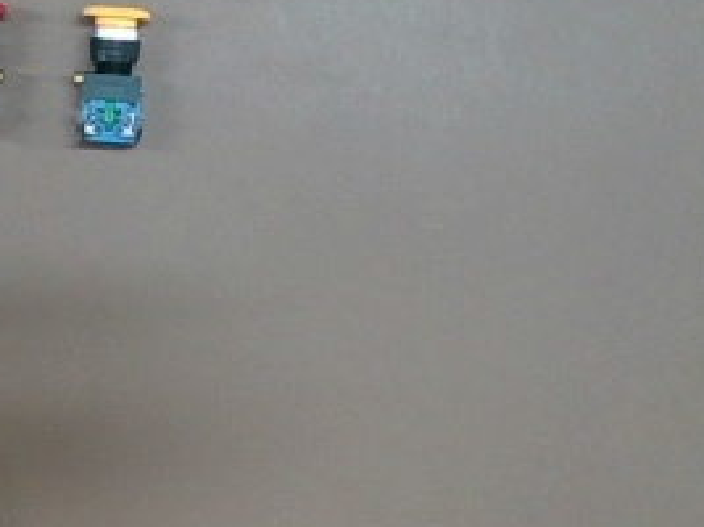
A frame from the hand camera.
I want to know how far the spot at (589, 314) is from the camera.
~65.0 centimetres
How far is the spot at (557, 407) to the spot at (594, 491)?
~6.0 centimetres
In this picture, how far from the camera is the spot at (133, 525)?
~62.1 centimetres
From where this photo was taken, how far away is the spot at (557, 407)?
~65.5 centimetres
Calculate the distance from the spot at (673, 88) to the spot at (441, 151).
~14.1 centimetres
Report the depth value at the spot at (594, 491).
~66.6 centimetres
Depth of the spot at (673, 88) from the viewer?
~63.9 centimetres
